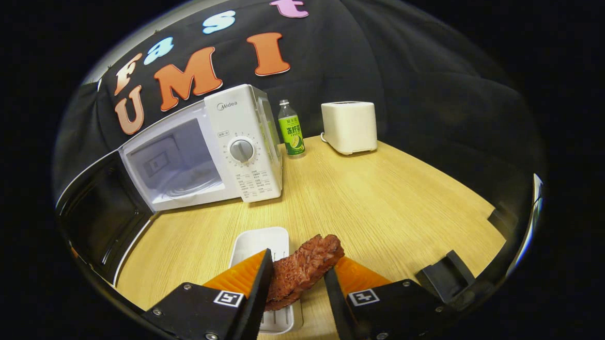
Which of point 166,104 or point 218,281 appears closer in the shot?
point 218,281

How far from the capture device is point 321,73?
2.186ft

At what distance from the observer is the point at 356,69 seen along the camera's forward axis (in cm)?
66.8

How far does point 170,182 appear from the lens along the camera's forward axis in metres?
0.422

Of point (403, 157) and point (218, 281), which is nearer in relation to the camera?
point (218, 281)

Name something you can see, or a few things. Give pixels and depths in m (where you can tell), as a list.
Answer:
- white microwave (242, 144): 0.260 m
- white tray (260, 240): 0.206 m
- white toaster (349, 126): 0.431 m
- black holder (446, 271)
- green-labelled bottle (292, 130): 0.495 m

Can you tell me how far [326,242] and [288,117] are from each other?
17.32 inches

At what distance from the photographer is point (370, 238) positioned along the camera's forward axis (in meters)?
0.202

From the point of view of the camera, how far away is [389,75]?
639 mm

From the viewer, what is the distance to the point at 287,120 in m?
0.481

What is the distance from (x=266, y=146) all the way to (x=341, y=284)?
0.856 feet

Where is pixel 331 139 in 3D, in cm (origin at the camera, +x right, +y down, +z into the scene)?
(9.7, -11.5, 53.7)

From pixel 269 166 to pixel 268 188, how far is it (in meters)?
0.052

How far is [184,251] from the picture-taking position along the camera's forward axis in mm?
212

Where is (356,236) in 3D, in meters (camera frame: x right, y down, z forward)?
(0.080, 0.108, 0.212)

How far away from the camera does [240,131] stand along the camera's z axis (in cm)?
25.5

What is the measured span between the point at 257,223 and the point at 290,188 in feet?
0.425

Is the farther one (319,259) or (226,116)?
(226,116)
